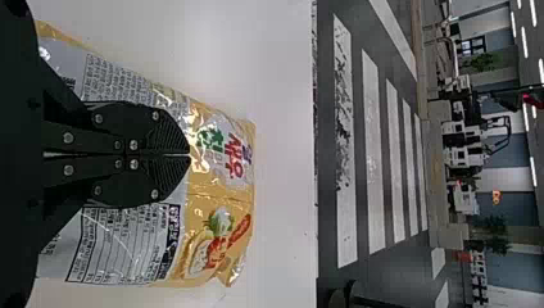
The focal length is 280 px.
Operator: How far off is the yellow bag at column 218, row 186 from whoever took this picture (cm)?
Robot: 24.4 cm.
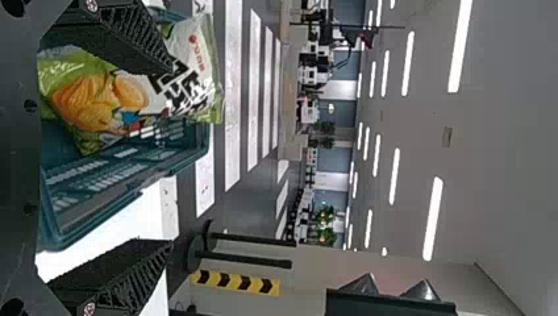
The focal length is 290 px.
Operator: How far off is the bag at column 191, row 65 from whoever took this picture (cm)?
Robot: 35.0 cm.
